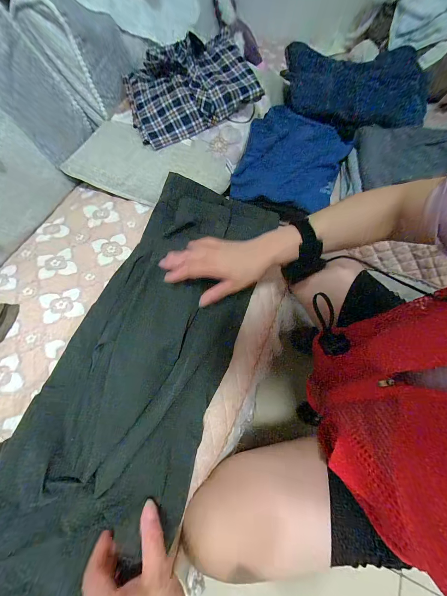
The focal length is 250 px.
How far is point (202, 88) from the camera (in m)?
0.544
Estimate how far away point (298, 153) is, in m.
0.559
